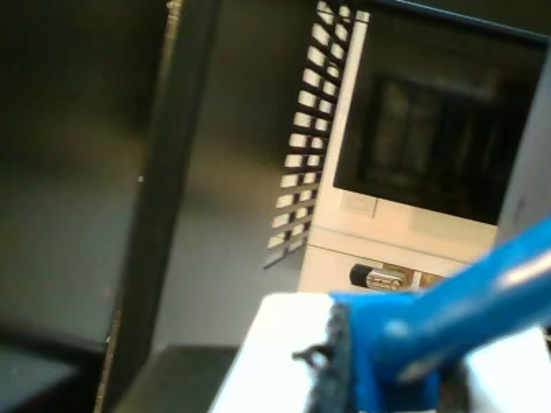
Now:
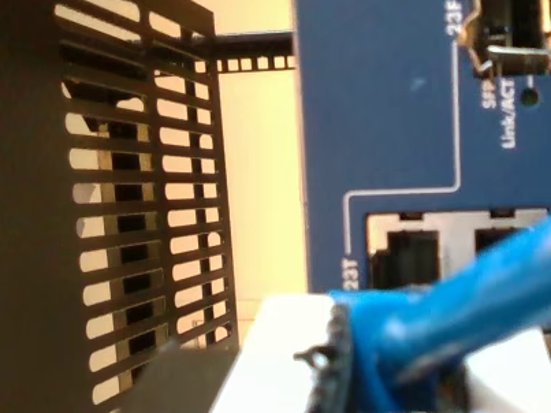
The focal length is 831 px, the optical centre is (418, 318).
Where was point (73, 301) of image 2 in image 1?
[282, 164]
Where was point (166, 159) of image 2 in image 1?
[324, 83]
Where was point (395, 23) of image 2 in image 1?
out of view
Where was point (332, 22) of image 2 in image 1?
out of view
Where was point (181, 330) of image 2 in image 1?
[301, 201]
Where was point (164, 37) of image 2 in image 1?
out of view
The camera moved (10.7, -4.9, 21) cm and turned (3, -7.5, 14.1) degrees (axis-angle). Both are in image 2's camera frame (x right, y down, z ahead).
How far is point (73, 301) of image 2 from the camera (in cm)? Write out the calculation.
In image 1: (282, 164)
Lens distortion: small
Without the rotation = (282, 164) rotated by (-3, 7.5, -14.1) degrees = (364, 234)
Parallax in x = 364 - 73 = 291 px
Pixels from centre = 364 - 418 = -54 px
Depth = (focal length · move right - pixels from centre · move ahead) / parallax = (831 · 10.7 - (-54) · 21) / 291 = (8891.7 - (-1134)) / 291 = 10025.7 / 291 = 34.5 cm
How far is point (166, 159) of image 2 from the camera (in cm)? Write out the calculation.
In image 1: (324, 83)
Lens distortion: small
Without the rotation = (324, 83) rotated by (-3, 7.5, -14.1) degrees = (385, 147)
Parallax in x = 385 - 166 = 219 px
Pixels from centre = 385 - 418 = -33 px
Depth = (focal length · move right - pixels from centre · move ahead) / parallax = (831 · 10.7 - (-33) · 21) / 219 = (8891.7 - (-693)) / 219 = 9584.7 / 219 = 43.8 cm
